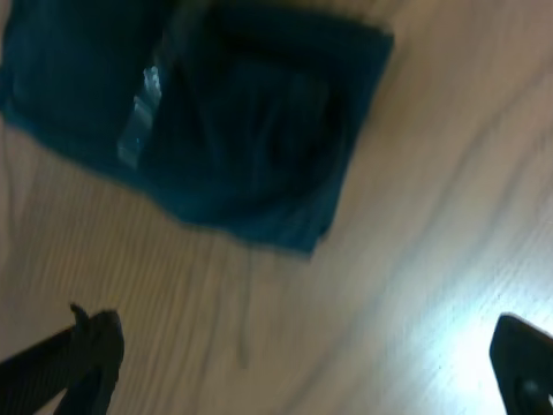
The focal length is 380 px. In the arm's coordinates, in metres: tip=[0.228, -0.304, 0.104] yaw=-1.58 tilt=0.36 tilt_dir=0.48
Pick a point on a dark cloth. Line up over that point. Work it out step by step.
Dark cloth: at (270, 87)
Spot straight below the gripper: (343, 246)
Gap right in the picture ≈ -0.038 m
Gap up in the picture ≈ 0.084 m
Picture right, in the arm's axes = (cos(yaw), sin(yaw)) = (cos(-1.58), sin(-1.58)) = (-0.009, -1.000)
Picture up, in the arm's axes = (-sin(yaw), cos(yaw)) = (1.000, -0.009)
Move = gap right · picture right + gap up · picture up = -0.038 · (-0.009, -1.000) + 0.084 · (1.000, -0.009) = (0.084, 0.037) m
Target = tip + move = (0.228, -0.304) + (0.084, 0.037) = (0.312, -0.267) m
Length of the move = √(0.084² + 0.037²) = 0.092 m
Lined up before the move (within 0.02 m)? 0.092 ≥ 0.02, so no
